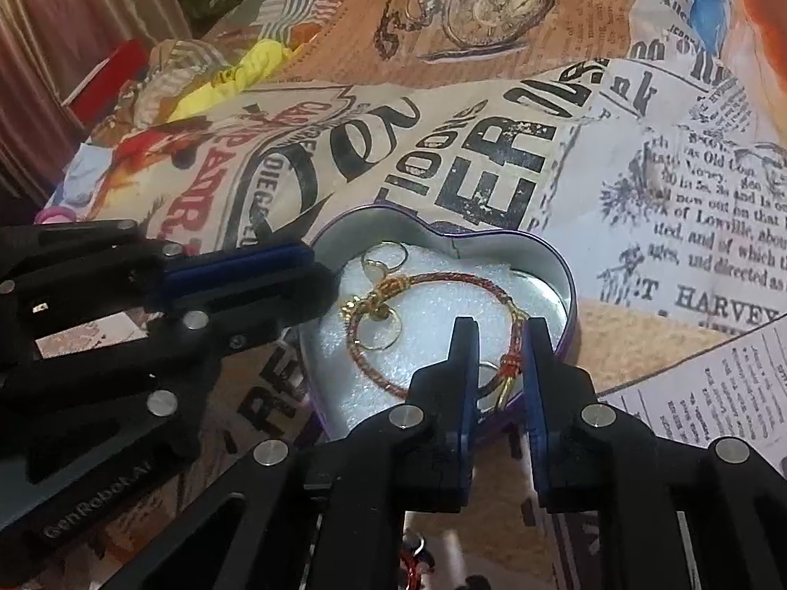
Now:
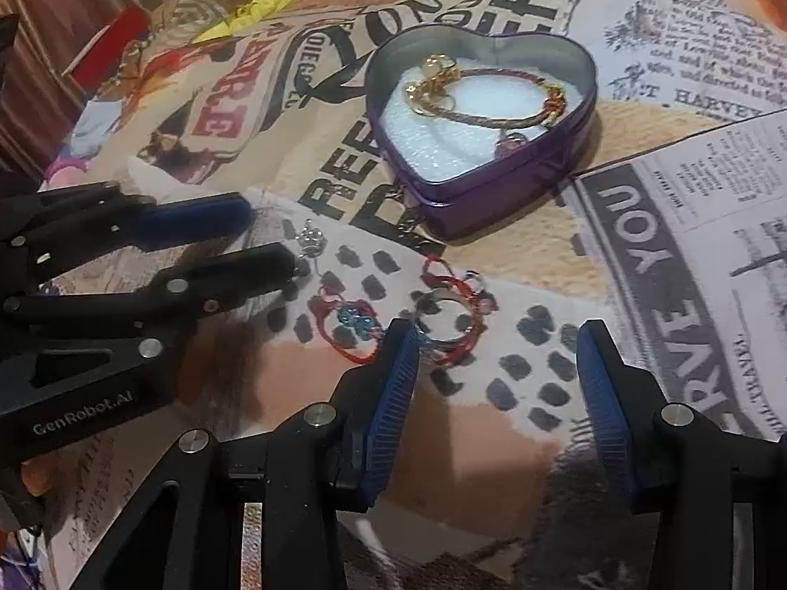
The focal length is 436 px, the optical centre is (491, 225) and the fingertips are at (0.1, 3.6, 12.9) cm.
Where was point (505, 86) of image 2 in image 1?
[464, 304]
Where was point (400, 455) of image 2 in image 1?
out of view
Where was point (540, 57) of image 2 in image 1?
[510, 253]
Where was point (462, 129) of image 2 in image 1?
[402, 380]
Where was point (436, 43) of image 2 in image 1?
[388, 225]
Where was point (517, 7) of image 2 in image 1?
[497, 152]
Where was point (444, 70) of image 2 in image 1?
[388, 281]
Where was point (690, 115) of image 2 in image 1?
[690, 329]
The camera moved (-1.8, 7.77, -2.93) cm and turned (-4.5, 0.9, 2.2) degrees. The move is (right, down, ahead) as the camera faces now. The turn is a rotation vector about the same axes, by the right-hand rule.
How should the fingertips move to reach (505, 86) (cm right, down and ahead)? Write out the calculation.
Same point in image 1: (464, 304)
Lens distortion: small
With the camera's turn undone = (464, 304) rotated by (4.5, -0.9, -2.2) degrees = (460, 270)
Parallax in y = 270 - 86 = 184 px
Pixels from centre = 270 - 225 = 45 px
Depth = (focal length · move down - pixels from centre · move ahead) / parallax = (436 · 7.77 - 45 · (-2.93)) / 184 = (3387.72 - (-131.85)) / 184 = 3519.57 / 184 = 19.1 cm
Right of the camera ≈ 0.6 cm
Down from the camera ≈ -6.3 cm
From the fingertips = (right, down, depth) - fingertips = (0.6, -6.3, 19.1) - (0.1, 3.6, 12.9) = (0.5, -9.9, 6.2) cm
Is that point where the fingertips would close? no
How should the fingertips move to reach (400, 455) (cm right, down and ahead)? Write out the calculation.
Same point in image 1: out of view, so can't triangulate
Estimated depth ≈ 11.2 cm
Right of the camera ≈ -2.6 cm
Down from the camera ≈ 6.7 cm
From the fingertips = (right, down, depth) - fingertips = (-2.6, 6.7, 11.2) - (0.1, 3.6, 12.9) = (-2.7, 3.1, -1.7) cm
Is that point where the fingertips would close? no
